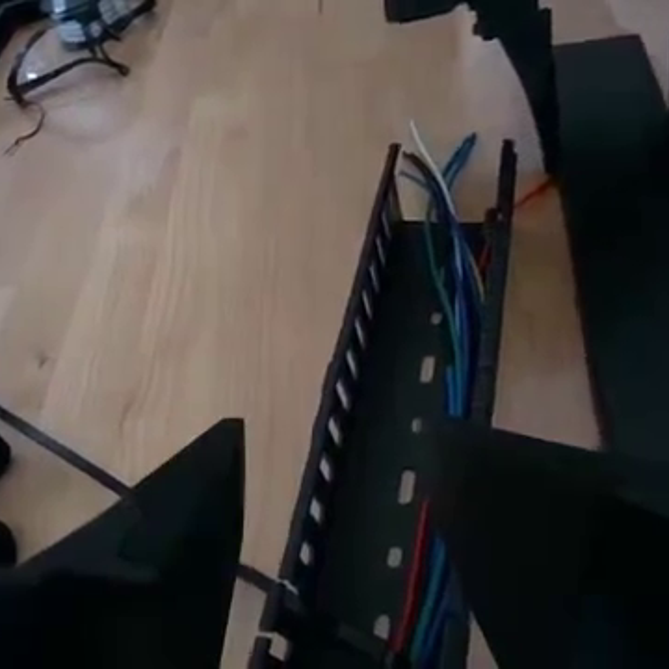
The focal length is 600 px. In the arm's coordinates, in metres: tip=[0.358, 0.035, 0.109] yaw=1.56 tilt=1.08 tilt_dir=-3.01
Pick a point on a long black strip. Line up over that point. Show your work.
Long black strip: at (253, 577)
Going straight down, the gripper lands at: (402, 610)
Offset right in the image ≈ -0.050 m
Offset up in the image ≈ 0.015 m
Image right, in the arm's axes = (cos(yaw), sin(yaw)) = (cos(1.56), sin(1.56)) = (0.011, 1.000)
Image up, in the arm's axes = (-sin(yaw), cos(yaw)) = (-1.000, 0.011)
Move = offset right × image right + offset up × image up = -0.050 × (0.011, 1.000) + 0.015 × (-1.000, 0.011) = (-0.016, -0.050) m
New position = tip + move = (0.358, 0.035) + (-0.016, -0.050) = (0.342, -0.015) m
Length of the move = √((-0.016)² + (-0.050)²) = 0.052 m
Lined up before moving (within 0.02 m)? 0.052 ≥ 0.02, so no
